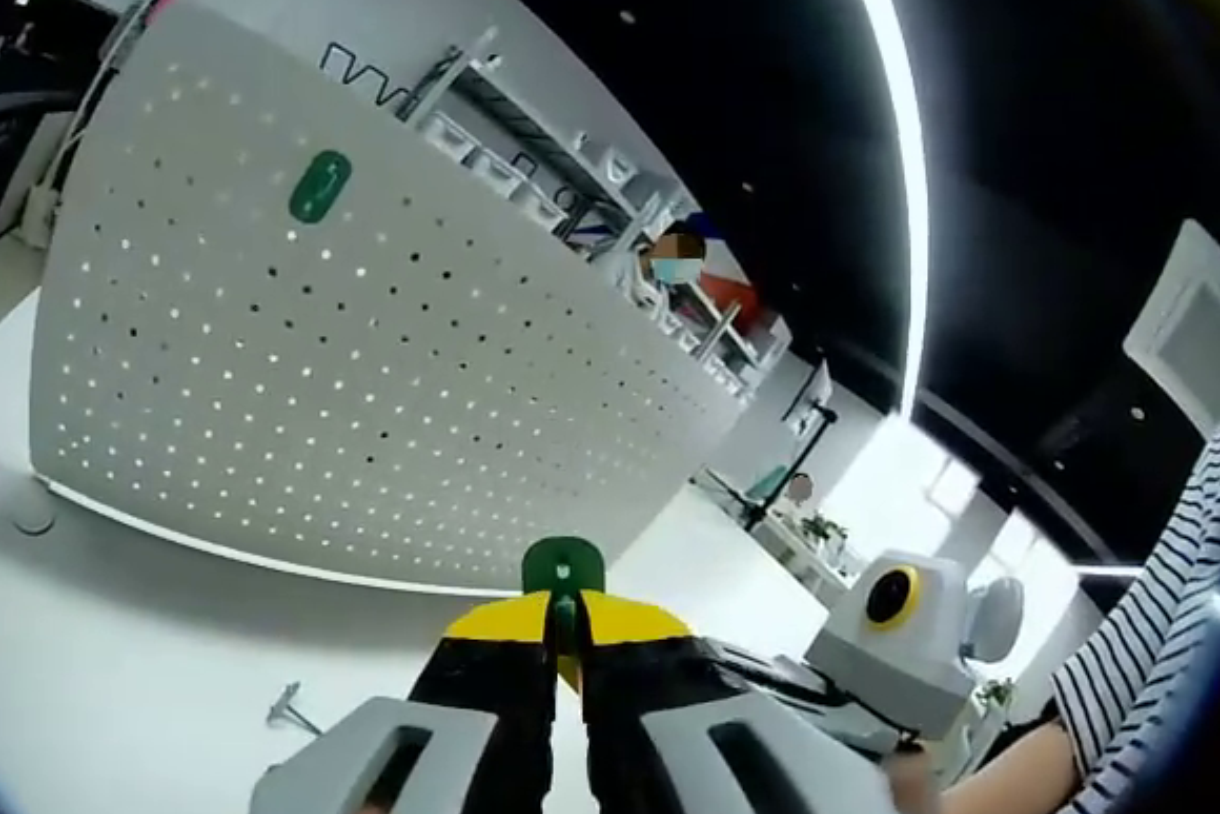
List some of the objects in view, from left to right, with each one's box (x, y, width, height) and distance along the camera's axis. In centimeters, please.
1. white pegboard: [32, 4, 711, 585], 23.9 cm
2. green oval plastic piece: [288, 149, 65, 76], 21.1 cm
3. white storage bin: [421, 111, 59, 51], 183.4 cm
4. metal storage shelf: [452, 61, 185, 158], 199.6 cm
5. white storage bin: [467, 147, 59, 51], 214.3 cm
6. white storage bin: [511, 181, 55, 50], 230.6 cm
7. green oval plastic piece: [522, 536, 84, 63], 12.2 cm
8. white storage bin: [576, 133, 63, 54], 252.2 cm
9. white storage bin: [621, 170, 63, 40], 274.3 cm
10. green potted plant: [801, 511, 47, 36], 322.1 cm
11. black oval object: [867, 570, 44, 55], 12.1 cm

